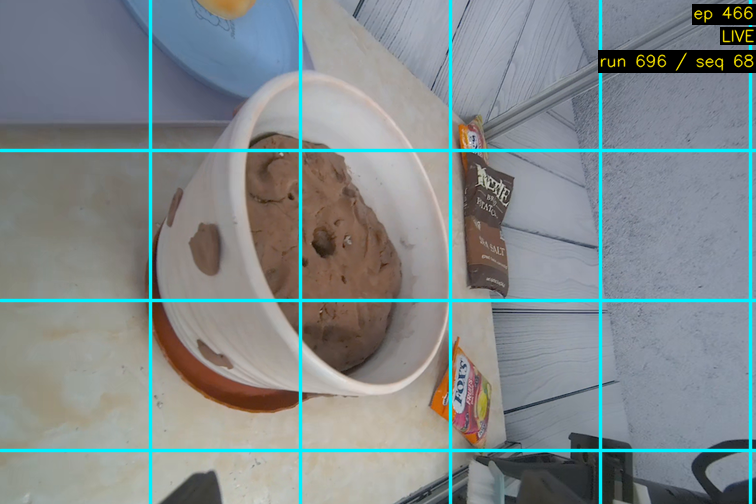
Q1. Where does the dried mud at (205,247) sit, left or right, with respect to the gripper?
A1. left

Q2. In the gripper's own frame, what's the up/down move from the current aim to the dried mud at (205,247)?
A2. up 3.1 centimetres

